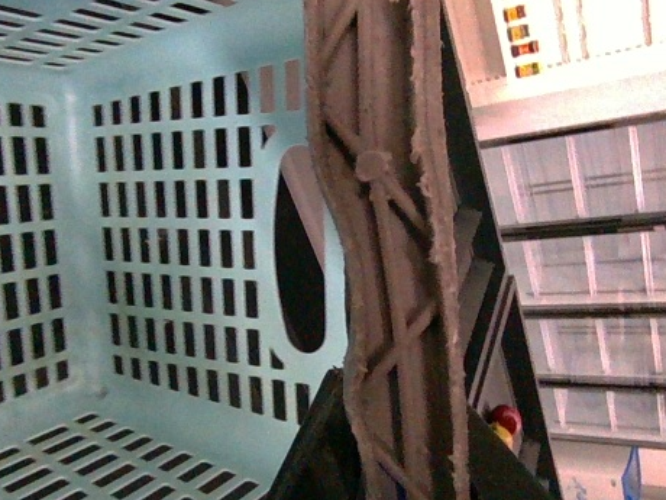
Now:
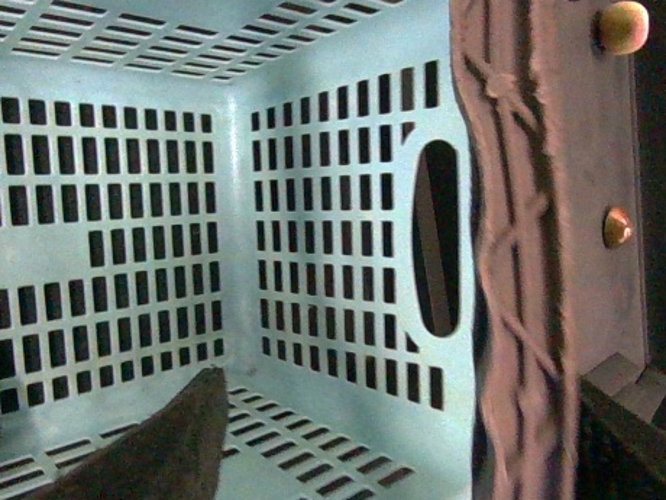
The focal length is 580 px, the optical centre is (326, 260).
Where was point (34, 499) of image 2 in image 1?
on the gripper
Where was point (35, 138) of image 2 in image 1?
out of view
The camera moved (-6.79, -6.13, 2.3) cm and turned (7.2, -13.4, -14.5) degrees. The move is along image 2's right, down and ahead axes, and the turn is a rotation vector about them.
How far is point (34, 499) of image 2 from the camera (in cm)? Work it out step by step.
Same point in image 1: it moves with the camera, so can't triangulate
Depth by eye ≈ 6.2 cm
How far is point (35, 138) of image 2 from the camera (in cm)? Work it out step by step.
Same point in image 1: out of view, so can't triangulate
Depth by eye ≈ 30.6 cm
